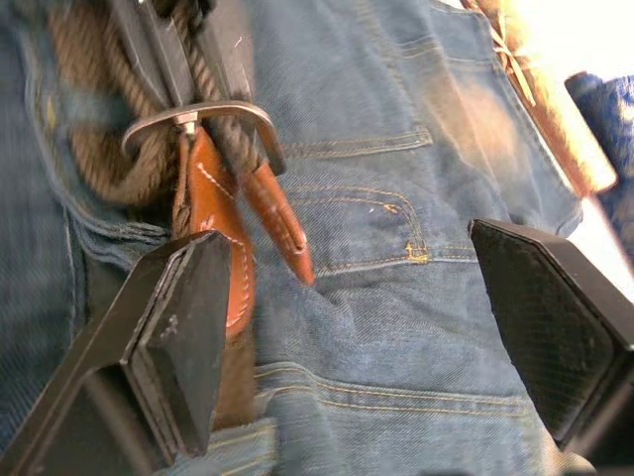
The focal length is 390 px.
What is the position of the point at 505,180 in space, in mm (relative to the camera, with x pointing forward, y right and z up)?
(347, 168, 48)

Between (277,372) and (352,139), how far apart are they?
0.145 metres

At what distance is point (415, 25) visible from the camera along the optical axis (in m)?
0.336

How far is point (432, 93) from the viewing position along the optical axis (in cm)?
32.0

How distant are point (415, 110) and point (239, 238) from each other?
22.2 centimetres

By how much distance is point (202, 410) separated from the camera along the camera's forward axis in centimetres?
7.4

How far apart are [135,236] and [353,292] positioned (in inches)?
4.05

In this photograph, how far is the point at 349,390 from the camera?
0.171 m

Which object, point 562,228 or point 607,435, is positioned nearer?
point 607,435

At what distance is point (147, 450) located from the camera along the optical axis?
65mm

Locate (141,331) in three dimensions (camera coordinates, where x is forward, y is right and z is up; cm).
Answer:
(6.0, -2.7, -1.5)

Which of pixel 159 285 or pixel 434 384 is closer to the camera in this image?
pixel 159 285

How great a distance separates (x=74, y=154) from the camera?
0.414 ft

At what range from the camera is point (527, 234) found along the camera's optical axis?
0.269 feet

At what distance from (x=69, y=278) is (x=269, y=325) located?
0.237 ft

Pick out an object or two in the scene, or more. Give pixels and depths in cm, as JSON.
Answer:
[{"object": "buckle", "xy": [199, 113], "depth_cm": 10.7}]

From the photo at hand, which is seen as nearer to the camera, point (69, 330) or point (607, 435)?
point (607, 435)

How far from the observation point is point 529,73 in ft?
1.529
